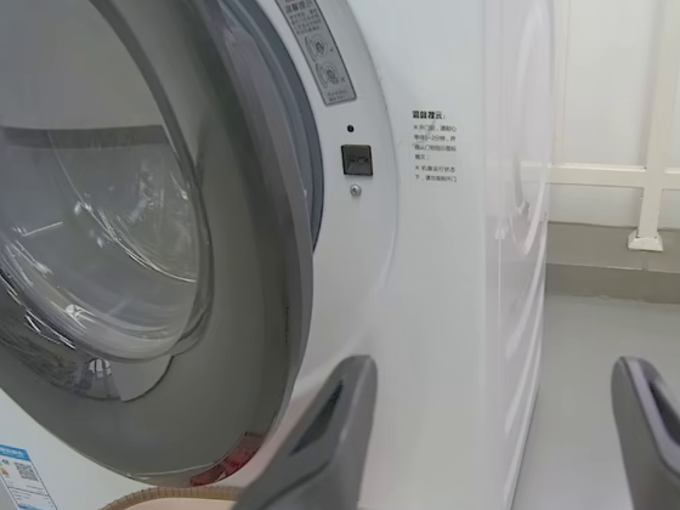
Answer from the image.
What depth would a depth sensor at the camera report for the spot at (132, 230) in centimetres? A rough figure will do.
It's about 59 cm away.

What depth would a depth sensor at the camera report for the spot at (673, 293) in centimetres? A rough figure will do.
It's about 103 cm away.

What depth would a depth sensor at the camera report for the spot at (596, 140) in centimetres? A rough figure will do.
It's about 112 cm away.

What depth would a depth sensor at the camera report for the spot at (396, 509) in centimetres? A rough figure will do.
It's about 53 cm away.

